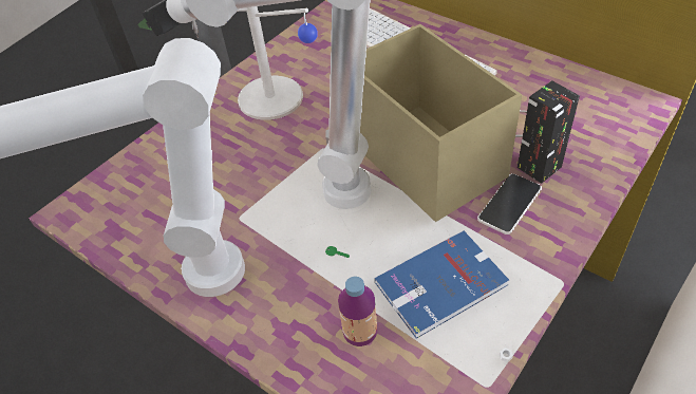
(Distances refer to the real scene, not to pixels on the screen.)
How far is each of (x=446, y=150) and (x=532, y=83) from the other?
1.703ft

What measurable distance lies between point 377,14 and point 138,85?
3.338 ft

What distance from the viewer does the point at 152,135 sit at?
149.4 centimetres

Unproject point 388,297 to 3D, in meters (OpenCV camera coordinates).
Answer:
(0.073, 0.180, 1.142)

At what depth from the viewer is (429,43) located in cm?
133.0

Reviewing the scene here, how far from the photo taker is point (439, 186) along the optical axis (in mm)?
1186

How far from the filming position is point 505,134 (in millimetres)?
1212

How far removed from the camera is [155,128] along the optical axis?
1.510m

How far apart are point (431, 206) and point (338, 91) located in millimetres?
307

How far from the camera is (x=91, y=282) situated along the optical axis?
2.158m

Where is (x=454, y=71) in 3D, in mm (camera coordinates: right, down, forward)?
(219, -258, 1299)

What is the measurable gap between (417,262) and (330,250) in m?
0.172

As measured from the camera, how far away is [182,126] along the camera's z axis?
881 mm

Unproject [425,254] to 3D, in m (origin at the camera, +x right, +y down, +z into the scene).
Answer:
(0.145, 0.107, 1.188)

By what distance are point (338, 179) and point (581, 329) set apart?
106.7cm

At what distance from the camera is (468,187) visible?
4.105 feet

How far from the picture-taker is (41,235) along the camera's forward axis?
7.595 ft
